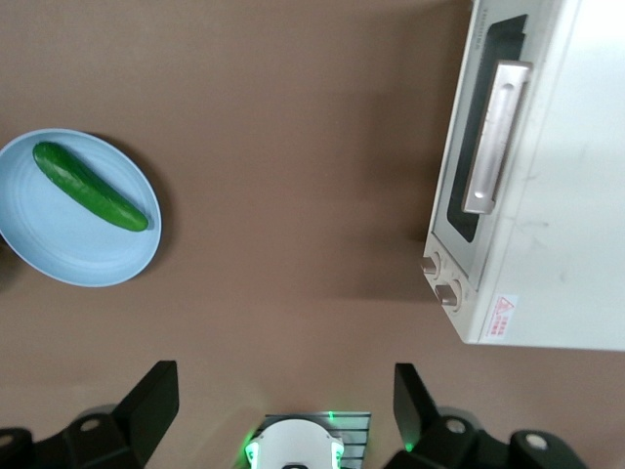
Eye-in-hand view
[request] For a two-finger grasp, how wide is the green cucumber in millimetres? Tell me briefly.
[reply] Maybe 41 millimeters.
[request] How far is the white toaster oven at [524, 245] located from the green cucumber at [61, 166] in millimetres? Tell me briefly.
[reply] Looks like 542 millimeters.
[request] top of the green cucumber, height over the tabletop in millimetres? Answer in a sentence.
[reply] It reaches 44 millimeters.
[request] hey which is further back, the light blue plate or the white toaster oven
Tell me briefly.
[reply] Probably the light blue plate.
